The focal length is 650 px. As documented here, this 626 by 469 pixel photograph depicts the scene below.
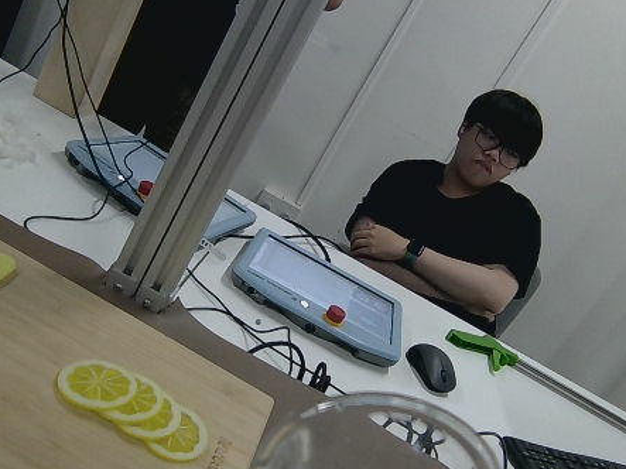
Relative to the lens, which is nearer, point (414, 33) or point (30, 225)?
point (30, 225)

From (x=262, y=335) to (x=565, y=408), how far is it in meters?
0.68

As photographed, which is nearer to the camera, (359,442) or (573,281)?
(359,442)

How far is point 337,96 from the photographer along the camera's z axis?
8.079 feet

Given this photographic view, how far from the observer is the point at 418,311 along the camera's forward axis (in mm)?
1299

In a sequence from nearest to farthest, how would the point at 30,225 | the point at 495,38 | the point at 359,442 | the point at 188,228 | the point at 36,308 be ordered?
1. the point at 359,442
2. the point at 36,308
3. the point at 188,228
4. the point at 30,225
5. the point at 495,38

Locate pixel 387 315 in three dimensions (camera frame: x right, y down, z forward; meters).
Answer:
(0.130, 0.141, 1.132)

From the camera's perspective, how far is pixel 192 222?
616 millimetres

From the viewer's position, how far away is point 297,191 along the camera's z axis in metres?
2.60

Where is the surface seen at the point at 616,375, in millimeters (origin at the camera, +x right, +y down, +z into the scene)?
(1120, 519, 2407)

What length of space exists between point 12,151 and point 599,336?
228.6cm

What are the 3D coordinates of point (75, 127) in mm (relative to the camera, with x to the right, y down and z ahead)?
(-446, -201, 1228)

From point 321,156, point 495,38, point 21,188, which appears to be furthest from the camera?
point 321,156

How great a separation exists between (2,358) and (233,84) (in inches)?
11.34

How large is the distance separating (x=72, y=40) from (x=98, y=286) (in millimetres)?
739

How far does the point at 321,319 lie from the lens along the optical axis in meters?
1.00

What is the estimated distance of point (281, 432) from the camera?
12.8 centimetres

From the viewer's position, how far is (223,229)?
1.09 metres

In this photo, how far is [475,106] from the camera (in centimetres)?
164.1

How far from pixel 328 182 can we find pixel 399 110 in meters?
0.39

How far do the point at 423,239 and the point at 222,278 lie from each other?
2.454 ft

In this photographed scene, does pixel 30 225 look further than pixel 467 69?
No

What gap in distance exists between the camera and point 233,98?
574 mm
